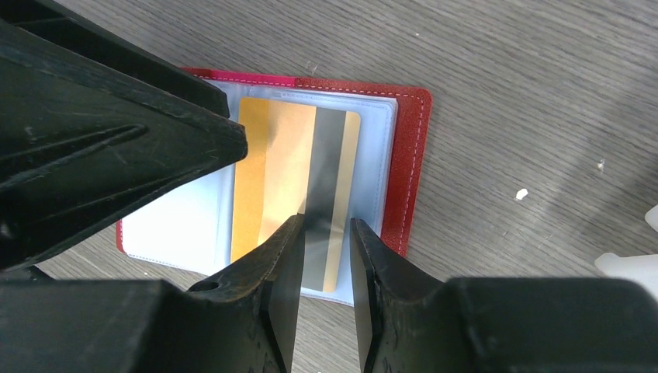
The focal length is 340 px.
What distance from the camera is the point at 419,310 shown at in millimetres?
45

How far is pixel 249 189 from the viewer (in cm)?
15.7

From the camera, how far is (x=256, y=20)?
0.151 meters

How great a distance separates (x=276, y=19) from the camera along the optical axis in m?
0.149

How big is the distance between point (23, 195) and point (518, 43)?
0.173 m

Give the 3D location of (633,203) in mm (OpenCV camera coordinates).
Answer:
(117, 6, 128)

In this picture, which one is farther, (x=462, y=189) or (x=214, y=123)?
(x=462, y=189)

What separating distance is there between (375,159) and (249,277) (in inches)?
3.17

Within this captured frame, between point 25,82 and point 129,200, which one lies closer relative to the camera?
point 25,82

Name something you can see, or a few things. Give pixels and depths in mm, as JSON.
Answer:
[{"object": "gold-orange card", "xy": [272, 172], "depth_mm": 153}]

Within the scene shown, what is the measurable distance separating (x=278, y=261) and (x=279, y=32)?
0.348 ft

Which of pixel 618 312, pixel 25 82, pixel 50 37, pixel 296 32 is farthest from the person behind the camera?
pixel 296 32

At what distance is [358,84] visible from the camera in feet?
0.471

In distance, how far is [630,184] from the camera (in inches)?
5.00

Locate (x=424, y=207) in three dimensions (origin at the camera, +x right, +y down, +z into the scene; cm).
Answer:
(4.2, 0.9, 14.8)

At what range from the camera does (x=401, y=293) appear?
0.224ft

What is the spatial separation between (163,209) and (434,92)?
14.3cm

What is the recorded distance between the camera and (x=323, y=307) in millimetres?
171
